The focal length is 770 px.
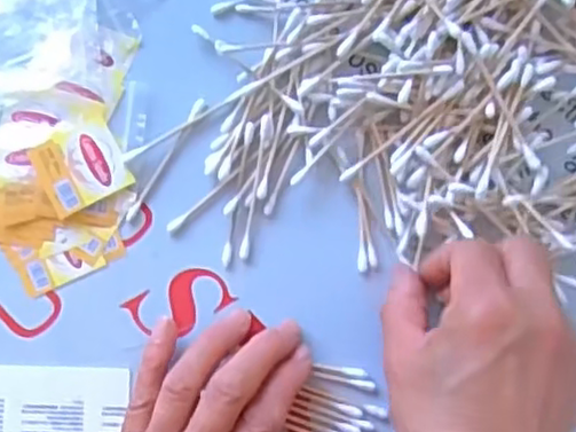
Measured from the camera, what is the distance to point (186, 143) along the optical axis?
0.39 m

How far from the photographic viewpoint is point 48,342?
0.37 meters

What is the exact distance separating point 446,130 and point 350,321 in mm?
102

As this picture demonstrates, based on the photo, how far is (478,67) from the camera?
1.227ft

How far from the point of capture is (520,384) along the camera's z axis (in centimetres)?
30.0

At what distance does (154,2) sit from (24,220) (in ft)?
0.43

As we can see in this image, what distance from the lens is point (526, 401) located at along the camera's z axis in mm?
299

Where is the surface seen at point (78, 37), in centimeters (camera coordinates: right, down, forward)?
(-10.8, -9.2, 39.0)

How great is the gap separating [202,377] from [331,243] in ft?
0.30

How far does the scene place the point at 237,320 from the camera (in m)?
0.37

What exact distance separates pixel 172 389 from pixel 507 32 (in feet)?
0.76

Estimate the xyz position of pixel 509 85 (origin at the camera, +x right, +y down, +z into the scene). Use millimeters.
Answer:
(102, -61, 372)

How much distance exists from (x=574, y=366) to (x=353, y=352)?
10.4 cm

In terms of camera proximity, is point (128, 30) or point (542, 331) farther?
point (128, 30)

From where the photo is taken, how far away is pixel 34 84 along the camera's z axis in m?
0.39

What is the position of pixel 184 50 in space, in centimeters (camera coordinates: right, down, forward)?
(-5.3, -8.5, 39.4)

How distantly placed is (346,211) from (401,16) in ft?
0.32

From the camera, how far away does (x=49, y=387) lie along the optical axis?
0.37 m

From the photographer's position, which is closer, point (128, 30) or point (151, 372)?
point (151, 372)

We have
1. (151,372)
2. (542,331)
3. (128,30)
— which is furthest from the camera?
(128,30)

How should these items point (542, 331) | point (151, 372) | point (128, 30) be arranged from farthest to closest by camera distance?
point (128, 30) → point (151, 372) → point (542, 331)

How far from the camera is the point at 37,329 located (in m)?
0.37
